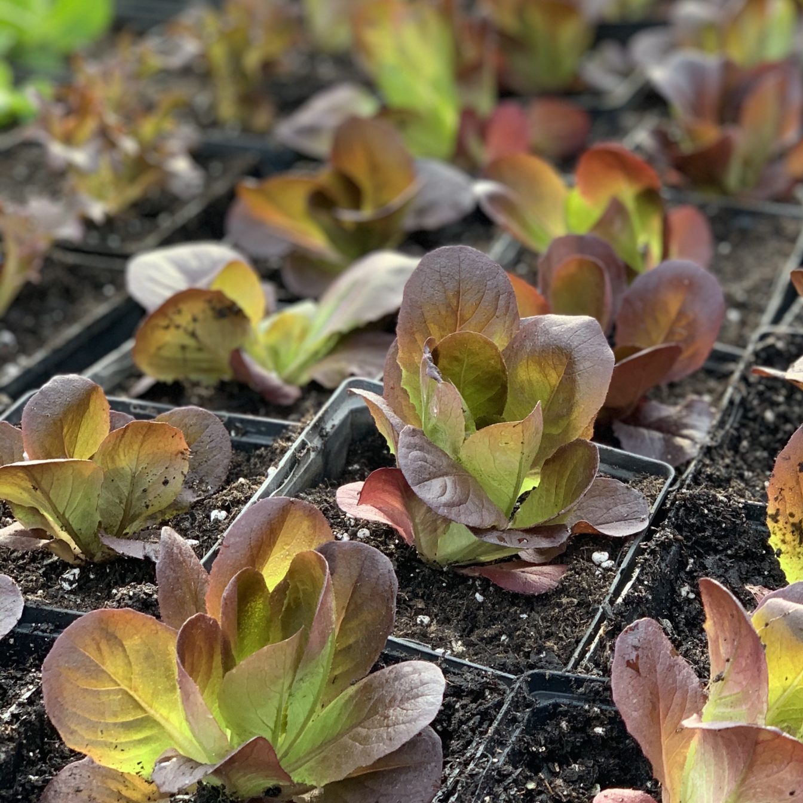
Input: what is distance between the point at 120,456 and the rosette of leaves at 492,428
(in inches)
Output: About 3.8 inches.
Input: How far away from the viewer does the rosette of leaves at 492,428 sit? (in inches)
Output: About 17.5 inches.
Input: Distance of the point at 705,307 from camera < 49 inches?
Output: Yep.
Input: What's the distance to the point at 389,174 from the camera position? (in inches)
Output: About 25.2 inches.
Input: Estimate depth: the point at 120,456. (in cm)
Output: About 47.4 centimeters.
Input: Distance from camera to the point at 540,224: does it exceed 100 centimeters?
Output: Nope.
